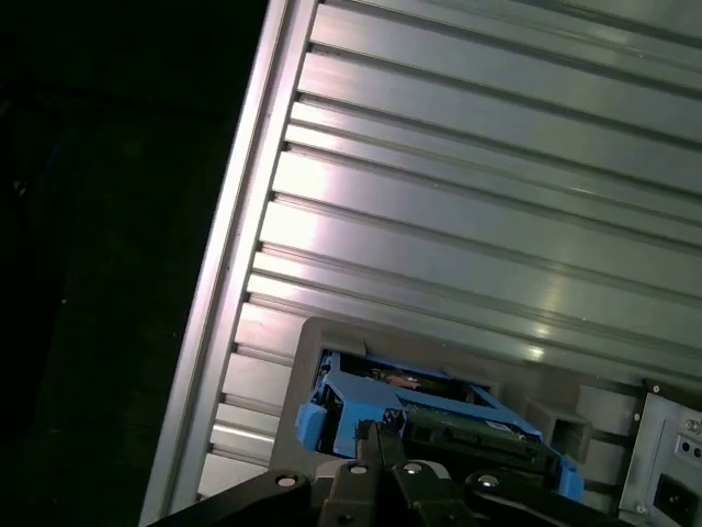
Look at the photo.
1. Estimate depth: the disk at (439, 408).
about 20.5 cm
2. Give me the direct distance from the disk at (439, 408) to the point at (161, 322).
about 105.1 cm
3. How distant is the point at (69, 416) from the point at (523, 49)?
about 128.0 cm
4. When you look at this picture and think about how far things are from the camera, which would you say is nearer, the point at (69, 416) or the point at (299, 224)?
the point at (299, 224)
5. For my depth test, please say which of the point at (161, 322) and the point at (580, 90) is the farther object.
the point at (161, 322)
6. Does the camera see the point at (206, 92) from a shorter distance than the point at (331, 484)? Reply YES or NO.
NO
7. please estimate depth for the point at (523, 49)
about 33.4 cm
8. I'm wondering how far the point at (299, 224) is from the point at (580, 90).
about 24.2 cm
